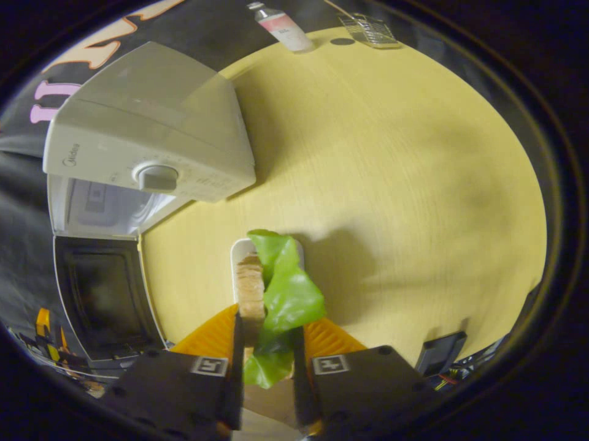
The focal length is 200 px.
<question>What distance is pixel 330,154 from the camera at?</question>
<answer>about 238 mm</answer>
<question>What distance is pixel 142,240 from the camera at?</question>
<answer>about 401 mm</answer>
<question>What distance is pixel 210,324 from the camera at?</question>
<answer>about 95 mm</answer>
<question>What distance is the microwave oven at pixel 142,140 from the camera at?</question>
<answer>about 106 mm</answer>
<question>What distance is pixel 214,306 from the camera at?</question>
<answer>about 290 mm</answer>
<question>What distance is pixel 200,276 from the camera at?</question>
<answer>about 308 mm</answer>
